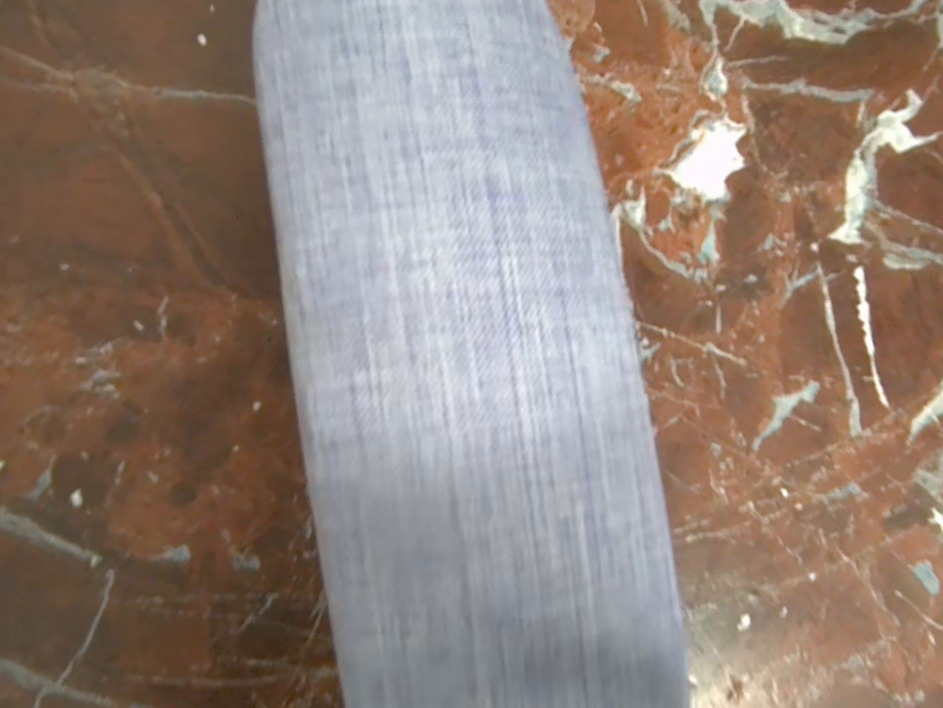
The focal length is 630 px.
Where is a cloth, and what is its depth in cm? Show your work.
Location: (482, 468)
Opposite edges: (300, 428), (640, 374)
Span in pixels = √((640 − 300)² + (428 − 374)²) = 344 px
Physical span ≈ 5.7 cm
Depth = focal length × physical span ÷ span in pixels = 630 × 5.7 ÷ 344 = 10.4 cm
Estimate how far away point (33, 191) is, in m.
0.121
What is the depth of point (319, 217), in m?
0.098
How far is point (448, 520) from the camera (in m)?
0.095
